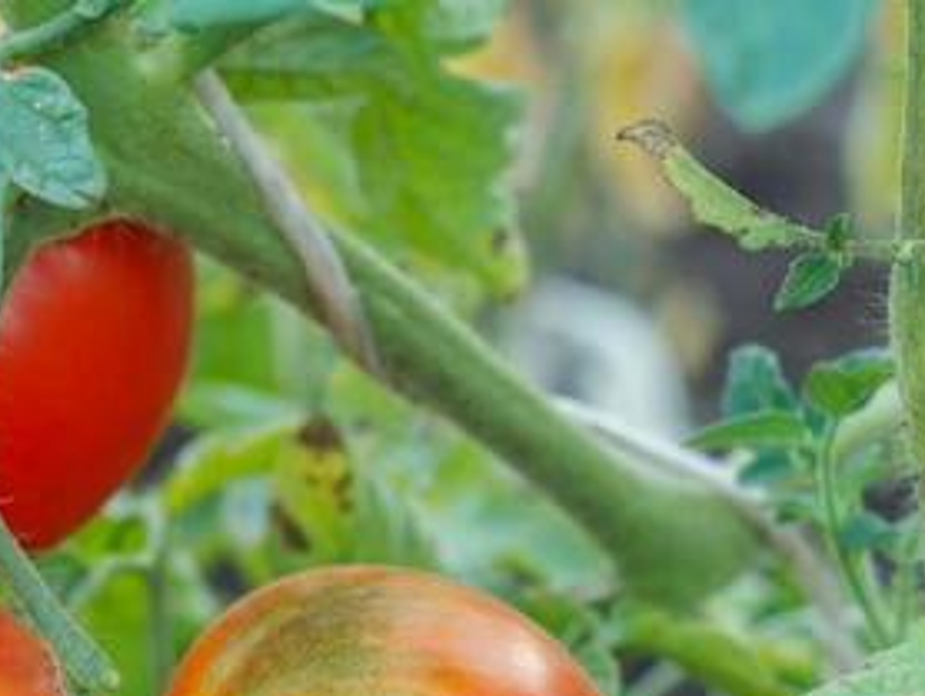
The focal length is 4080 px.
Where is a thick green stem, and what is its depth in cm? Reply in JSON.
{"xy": [400, 334], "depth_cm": 56.4}
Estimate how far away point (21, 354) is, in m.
0.54
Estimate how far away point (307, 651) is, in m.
0.52
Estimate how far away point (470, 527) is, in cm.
71.5
